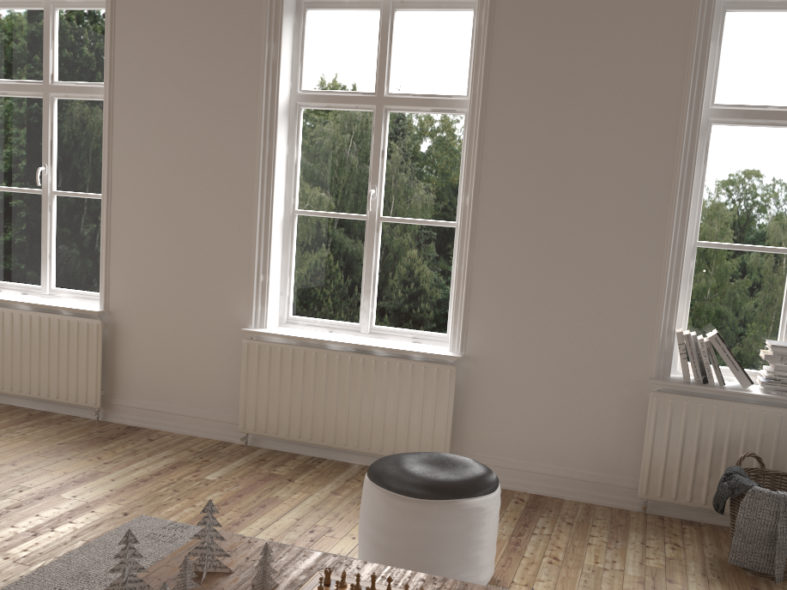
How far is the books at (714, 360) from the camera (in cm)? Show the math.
Edges: (707, 339), (721, 386)
Actual size ≈ 23.6 cm
Apparent size = sqrt((721 - 707)^2 + (386 - 339)^2) = 49 px
Focal length ≈ 760 px
Depth = focal length * actual size / apparent size = 760 * 23.6 / 49 = 366.0 cm
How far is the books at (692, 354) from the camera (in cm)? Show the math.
Edges: (686, 330), (700, 383)
Actual size ≈ 26.6 cm
Apparent size = sqrt((700 - 686)^2 + (383 - 330)^2) = 55 px
Depth = focal length * actual size / apparent size = 760 * 26.6 / 55 = 367.6 cm
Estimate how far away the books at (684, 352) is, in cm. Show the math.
Edges: (679, 329), (688, 382)
Actual size ≈ 26.2 cm
Apparent size = sqrt((688 - 679)^2 + (382 - 329)^2) = 54 px
Depth = focal length * actual size / apparent size = 760 * 26.2 / 54 = 368.7 cm
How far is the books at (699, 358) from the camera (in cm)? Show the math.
Edges: (694, 331), (704, 384)
Actual size ≈ 25.8 cm
Apparent size = sqrt((704 - 694)^2 + (384 - 331)^2) = 54 px
Depth = focal length * actual size / apparent size = 760 * 25.8 / 54 = 363.1 cm
